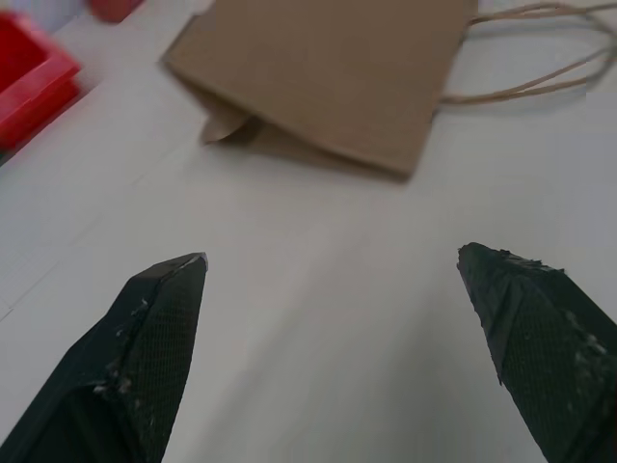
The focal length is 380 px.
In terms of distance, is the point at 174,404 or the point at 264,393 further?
the point at 264,393

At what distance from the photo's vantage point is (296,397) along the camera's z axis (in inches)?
6.23

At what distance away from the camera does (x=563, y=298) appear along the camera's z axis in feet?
0.220

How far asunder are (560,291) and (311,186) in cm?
16.5

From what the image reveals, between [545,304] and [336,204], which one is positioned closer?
[545,304]

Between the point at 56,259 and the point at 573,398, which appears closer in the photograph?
the point at 573,398

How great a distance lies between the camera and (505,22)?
26.1 centimetres

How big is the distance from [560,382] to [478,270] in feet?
0.104

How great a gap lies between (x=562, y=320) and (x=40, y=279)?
12.15 inches

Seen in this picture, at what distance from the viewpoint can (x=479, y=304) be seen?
3.59 inches

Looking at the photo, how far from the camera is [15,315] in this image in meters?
0.251

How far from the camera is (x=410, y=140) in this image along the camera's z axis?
0.220m

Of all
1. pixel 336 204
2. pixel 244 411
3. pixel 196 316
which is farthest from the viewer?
pixel 336 204

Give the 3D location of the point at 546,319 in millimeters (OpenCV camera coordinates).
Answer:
(42, 15, 67)

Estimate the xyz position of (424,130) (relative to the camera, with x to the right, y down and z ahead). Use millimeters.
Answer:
(65, -60, 221)

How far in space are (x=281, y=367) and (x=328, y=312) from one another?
0.032 meters

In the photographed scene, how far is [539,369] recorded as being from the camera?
0.229 ft

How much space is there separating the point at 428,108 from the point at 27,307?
0.956 feet

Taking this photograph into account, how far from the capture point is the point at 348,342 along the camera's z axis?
16.5 centimetres

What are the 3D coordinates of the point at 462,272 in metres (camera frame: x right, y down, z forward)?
(0.040, 0.010, 0.102)

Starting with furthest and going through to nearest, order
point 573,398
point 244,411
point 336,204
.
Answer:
point 336,204, point 244,411, point 573,398

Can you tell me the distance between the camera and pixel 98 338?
0.062m
